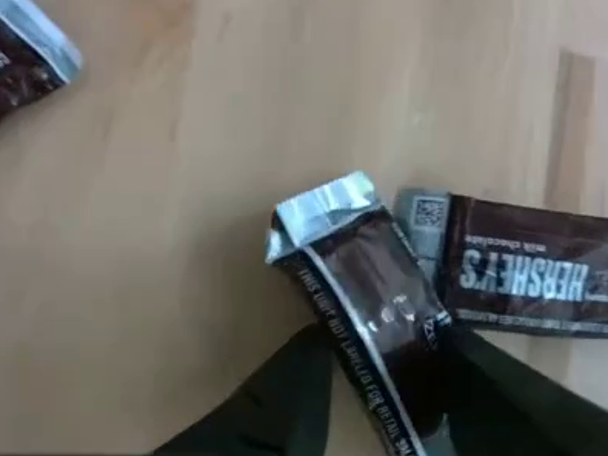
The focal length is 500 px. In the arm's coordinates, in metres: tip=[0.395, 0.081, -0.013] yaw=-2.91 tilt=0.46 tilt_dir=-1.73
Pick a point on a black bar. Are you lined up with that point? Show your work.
Black bar: pixel (367, 327)
Where the gripper would land: (397, 354)
Offset right in the picture ~ -0.012 m
Offset up in the picture ~ 0.007 m
Picture right, in the arm's axes = (cos(yaw), sin(yaw)) = (cos(-2.91), sin(-2.91)) = (-0.973, -0.230)
Picture up, in the arm's axes = (-sin(yaw), cos(yaw)) = (0.230, -0.973)
Move = offset right * picture right + offset up * picture up = -0.012 * (-0.973, -0.230) + 0.007 * (0.230, -0.973) = (0.013, -0.004) m
Target = tip + move = (0.395, 0.081) + (0.013, -0.004) = (0.408, 0.077) m
Length of the move = sqrt(0.013**2 + (-0.004)**2) = 0.014 m
Lined up (within 0.02 m)? 0.014 < 0.02, so yes
